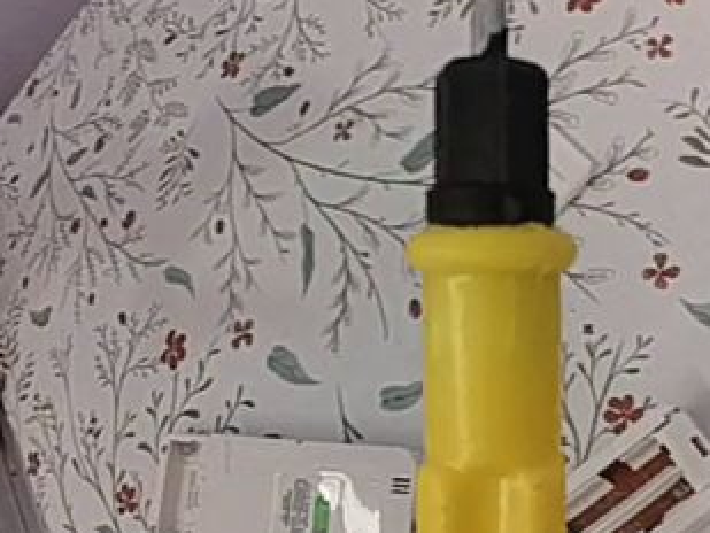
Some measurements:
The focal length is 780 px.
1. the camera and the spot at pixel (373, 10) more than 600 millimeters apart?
no
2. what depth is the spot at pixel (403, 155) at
~33.3 centimeters
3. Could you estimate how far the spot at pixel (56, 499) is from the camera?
~39.7 centimeters
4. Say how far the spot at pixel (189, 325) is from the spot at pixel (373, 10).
~17.9 centimeters
